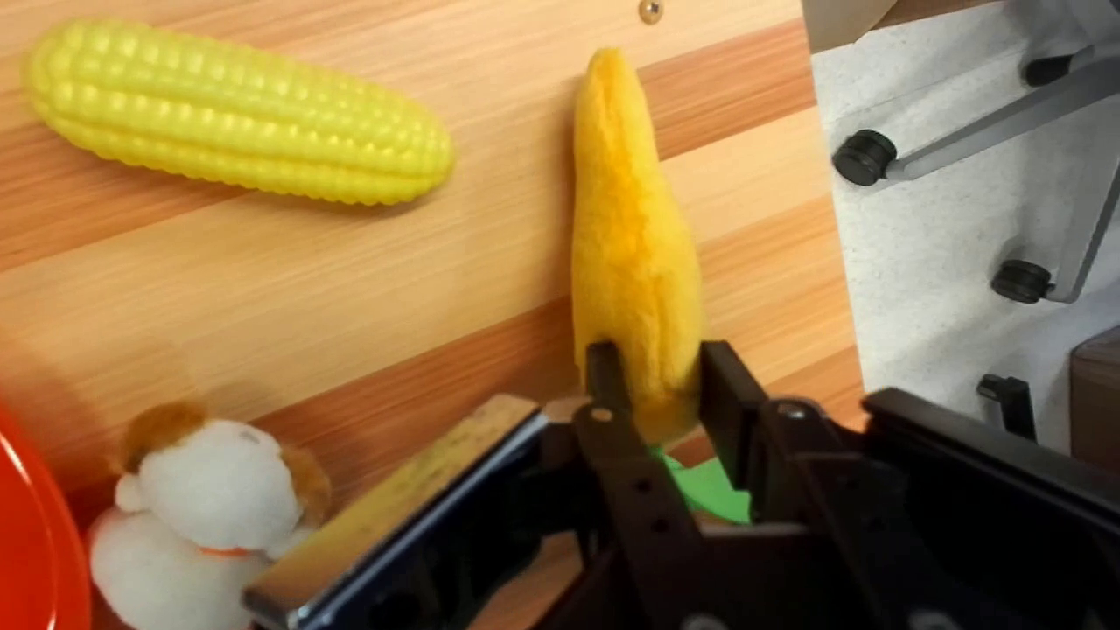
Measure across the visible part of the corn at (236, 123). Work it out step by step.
Physical size ≈ 3.1 cm
Edge pixels: (224, 183), (252, 48)
Apparent size = √((252 - 224)² + (183 - 48)²) = 138 px
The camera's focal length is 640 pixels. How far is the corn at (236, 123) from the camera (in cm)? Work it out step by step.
Distance = focal length × physical size / apparent size = 640 × 3.1 / 138 = 14.4 cm
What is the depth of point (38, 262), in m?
0.16
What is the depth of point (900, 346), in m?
0.95
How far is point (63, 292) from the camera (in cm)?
16.3
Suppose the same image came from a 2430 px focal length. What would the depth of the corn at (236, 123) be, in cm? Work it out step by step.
Distance = focal length × physical size / apparent size = 2430 × 3.1 / 138 = 54.6 cm
